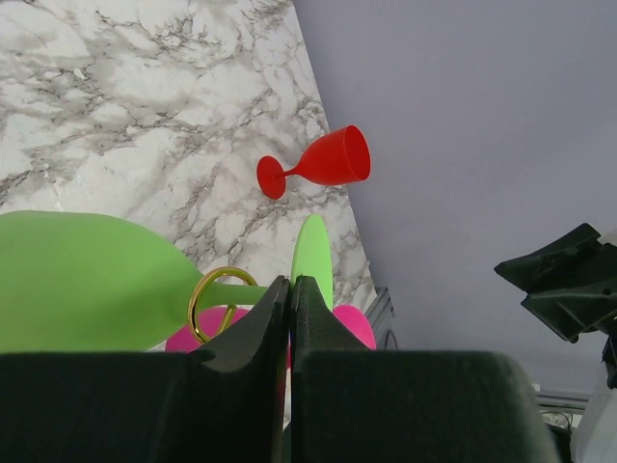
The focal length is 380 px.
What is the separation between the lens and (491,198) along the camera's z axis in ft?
2.507

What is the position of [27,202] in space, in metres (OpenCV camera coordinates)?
(-0.262, -0.032, 0.344)

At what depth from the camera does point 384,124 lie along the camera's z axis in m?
0.811

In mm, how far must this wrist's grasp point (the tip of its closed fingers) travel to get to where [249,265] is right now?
439

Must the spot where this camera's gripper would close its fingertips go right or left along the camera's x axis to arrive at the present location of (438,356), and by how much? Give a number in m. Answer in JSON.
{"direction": "right", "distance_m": 0.018}

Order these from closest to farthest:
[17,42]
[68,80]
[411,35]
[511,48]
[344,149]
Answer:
1. [17,42]
2. [68,80]
3. [344,149]
4. [511,48]
5. [411,35]

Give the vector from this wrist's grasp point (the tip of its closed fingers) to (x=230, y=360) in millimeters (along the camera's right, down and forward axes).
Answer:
(-8, 5, -78)

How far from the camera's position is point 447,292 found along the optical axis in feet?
2.928

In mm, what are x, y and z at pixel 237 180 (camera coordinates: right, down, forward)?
(-113, -85, 576)

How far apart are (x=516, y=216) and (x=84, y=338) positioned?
788 mm

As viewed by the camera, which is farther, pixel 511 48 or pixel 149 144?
pixel 511 48

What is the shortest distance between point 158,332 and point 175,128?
1.258ft

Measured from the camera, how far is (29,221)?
174mm

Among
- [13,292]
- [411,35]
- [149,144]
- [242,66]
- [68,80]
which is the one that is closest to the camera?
[13,292]

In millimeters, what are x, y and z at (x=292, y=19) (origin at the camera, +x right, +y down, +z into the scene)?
(-39, -438, 758)

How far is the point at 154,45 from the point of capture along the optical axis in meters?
0.477

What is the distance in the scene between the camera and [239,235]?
567mm

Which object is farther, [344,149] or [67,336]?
[344,149]

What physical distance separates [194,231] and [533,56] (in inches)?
25.09

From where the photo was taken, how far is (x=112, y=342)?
0.529ft

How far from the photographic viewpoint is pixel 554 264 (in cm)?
41.5

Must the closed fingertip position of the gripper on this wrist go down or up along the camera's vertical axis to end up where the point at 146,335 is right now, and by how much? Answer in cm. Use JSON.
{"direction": "down", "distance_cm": 2.6}

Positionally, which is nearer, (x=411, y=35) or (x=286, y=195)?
(x=286, y=195)

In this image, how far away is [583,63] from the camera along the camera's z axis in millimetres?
618

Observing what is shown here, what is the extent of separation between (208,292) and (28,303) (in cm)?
7.0

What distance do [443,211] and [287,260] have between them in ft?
1.242

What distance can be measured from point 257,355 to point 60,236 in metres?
0.141
